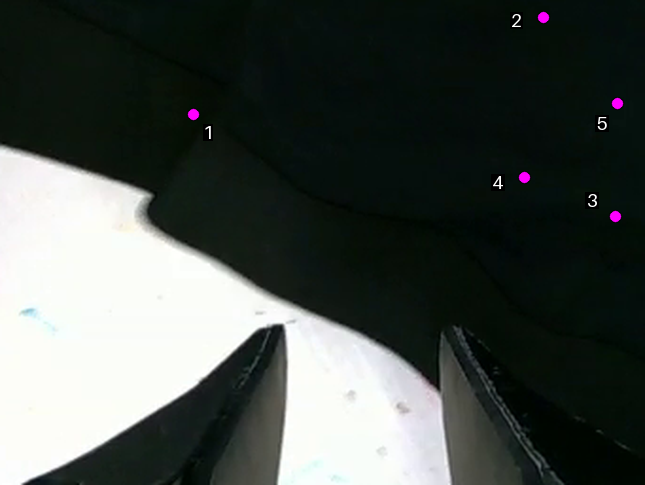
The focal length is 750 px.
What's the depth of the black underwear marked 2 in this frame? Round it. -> About 17 centimetres
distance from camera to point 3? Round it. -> About 17 centimetres
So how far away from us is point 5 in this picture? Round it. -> About 16 centimetres
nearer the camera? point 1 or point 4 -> Point 4
